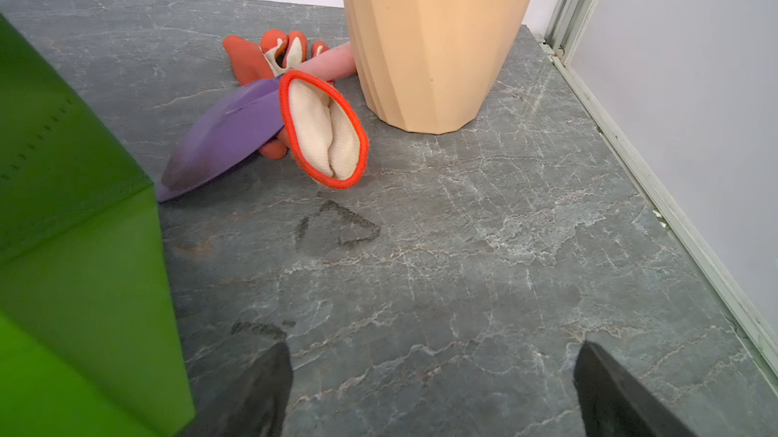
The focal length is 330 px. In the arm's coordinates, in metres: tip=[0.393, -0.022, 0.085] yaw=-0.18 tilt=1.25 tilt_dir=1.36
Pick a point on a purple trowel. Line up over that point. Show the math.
Purple trowel: at (221, 133)
Where the gripper would land: (416, 421)
Offset right in the image ≈ -0.129 m
Offset up in the image ≈ 0.128 m
Image right, in the arm's axes = (cos(yaw), sin(yaw)) = (cos(-0.18), sin(-0.18)) = (0.984, -0.179)
Image up, in the arm's axes = (-sin(yaw), cos(yaw)) = (0.179, 0.984)
Move = offset right × image right + offset up × image up = -0.129 × (0.984, -0.179) + 0.128 × (0.179, 0.984) = (-0.104, 0.149) m
Target = tip + move = (0.393, -0.022) + (-0.104, 0.149) = (0.289, 0.127) m
Distance to move = √((-0.104)² + 0.149²) = 0.182 m
Lined up before the move (within 0.02 m)? 0.182 ≥ 0.02, so no
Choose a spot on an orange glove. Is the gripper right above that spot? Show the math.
Orange glove: at (325, 133)
Where the gripper would land: (416, 421)
Offset right in the image ≈ -0.062 m
Offset up in the image ≈ 0.119 m
Image right, in the arm's axes = (cos(yaw), sin(yaw)) = (cos(-0.18), sin(-0.18)) = (0.984, -0.179)
Image up, in the arm's axes = (-sin(yaw), cos(yaw)) = (0.179, 0.984)
Move = offset right × image right + offset up × image up = -0.062 × (0.984, -0.179) + 0.119 × (0.179, 0.984) = (-0.040, 0.128) m
Target = tip + move = (0.393, -0.022) + (-0.040, 0.128) = (0.353, 0.106) m
Distance to move = √((-0.040)² + 0.128²) = 0.134 m
Lined up (within 0.02 m)? 0.134 ≥ 0.02, so no
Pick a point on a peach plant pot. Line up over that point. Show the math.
Peach plant pot: at (428, 47)
Where the gripper would land: (416, 421)
Offset right in the image ≈ -0.007 m, after correcting for the viewing angle (in raw pixels, the point is right of the landing spot)
Offset up in the image ≈ 0.162 m
Image right, in the arm's axes = (cos(yaw), sin(yaw)) = (cos(-0.18), sin(-0.18)) = (0.984, -0.179)
Image up, in the arm's axes = (-sin(yaw), cos(yaw)) = (0.179, 0.984)
Move = offset right × image right + offset up × image up = -0.007 × (0.984, -0.179) + 0.162 × (0.179, 0.984) = (0.022, 0.161) m
Target = tip + move = (0.393, -0.022) + (0.022, 0.161) = (0.415, 0.139) m
Distance to move = √(0.022² + 0.161²) = 0.162 m
Lined up before the move (within 0.02 m)? 0.162 ≥ 0.02, so no
